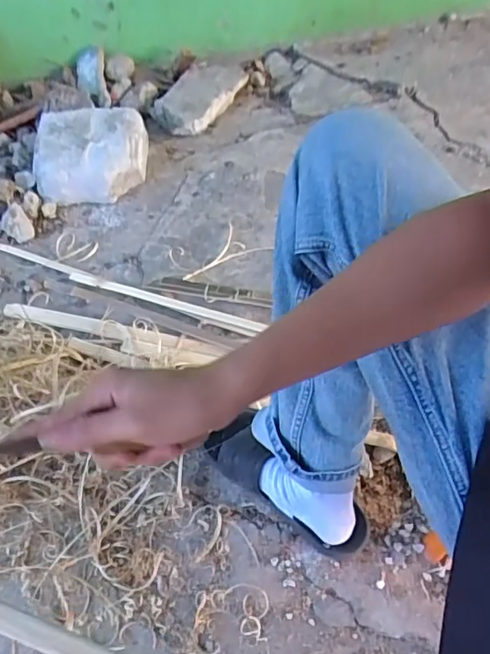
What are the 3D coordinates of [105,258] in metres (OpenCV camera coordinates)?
(-0.294, -0.139, 1.127)

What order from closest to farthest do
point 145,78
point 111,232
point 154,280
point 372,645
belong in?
point 372,645 → point 154,280 → point 111,232 → point 145,78

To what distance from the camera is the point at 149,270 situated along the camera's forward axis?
42.70 inches

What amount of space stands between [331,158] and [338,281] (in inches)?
5.64

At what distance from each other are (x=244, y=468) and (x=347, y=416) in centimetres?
20.3

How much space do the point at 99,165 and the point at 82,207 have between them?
0.332ft

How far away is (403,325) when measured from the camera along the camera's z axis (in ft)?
1.33

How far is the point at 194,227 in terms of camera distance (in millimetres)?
1132

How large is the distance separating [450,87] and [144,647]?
4.275 ft

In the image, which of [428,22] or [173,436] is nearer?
[173,436]

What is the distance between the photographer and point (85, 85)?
142.5 cm

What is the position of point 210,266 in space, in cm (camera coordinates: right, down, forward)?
(-6.9, -11.5, 107.0)

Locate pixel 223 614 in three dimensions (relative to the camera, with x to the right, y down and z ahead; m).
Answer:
(-0.029, 0.393, 0.682)

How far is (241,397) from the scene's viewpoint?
14.37 inches

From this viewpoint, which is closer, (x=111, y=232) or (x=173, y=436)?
(x=173, y=436)

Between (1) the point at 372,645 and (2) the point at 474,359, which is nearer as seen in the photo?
(2) the point at 474,359

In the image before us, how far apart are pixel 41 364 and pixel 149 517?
0.30 m

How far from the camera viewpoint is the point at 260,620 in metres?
0.68

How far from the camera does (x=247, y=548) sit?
2.394ft

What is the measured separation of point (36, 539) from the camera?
29.33 inches

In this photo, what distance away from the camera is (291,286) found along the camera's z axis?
540mm

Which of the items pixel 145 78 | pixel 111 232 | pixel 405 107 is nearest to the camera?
pixel 111 232

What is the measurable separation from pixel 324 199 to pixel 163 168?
863mm
